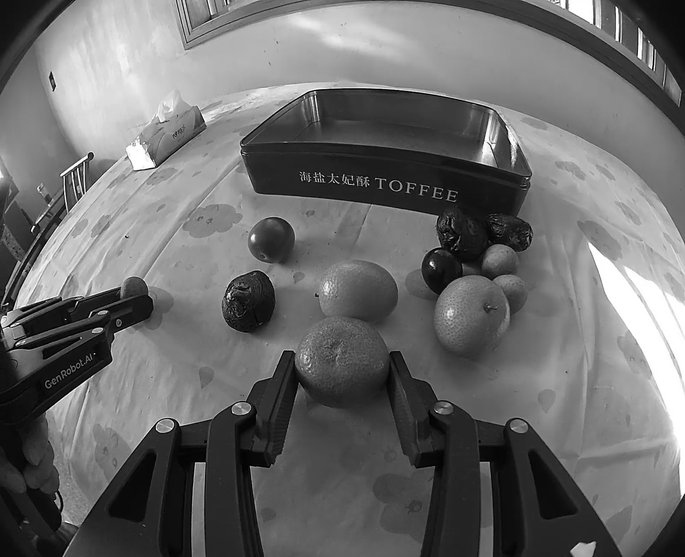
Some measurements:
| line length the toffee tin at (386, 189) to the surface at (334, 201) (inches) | 1.7 |
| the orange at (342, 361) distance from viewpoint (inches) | 4.0 |
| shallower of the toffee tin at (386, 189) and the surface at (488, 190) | surface at (488, 190) |
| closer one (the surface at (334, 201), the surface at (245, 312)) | surface at (245, 312) |
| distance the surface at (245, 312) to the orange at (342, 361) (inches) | 2.6 |
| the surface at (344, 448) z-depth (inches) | 4.3 |
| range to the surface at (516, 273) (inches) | 6.0 |
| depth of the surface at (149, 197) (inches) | 10.4 |
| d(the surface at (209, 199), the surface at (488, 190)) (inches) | 9.7 |
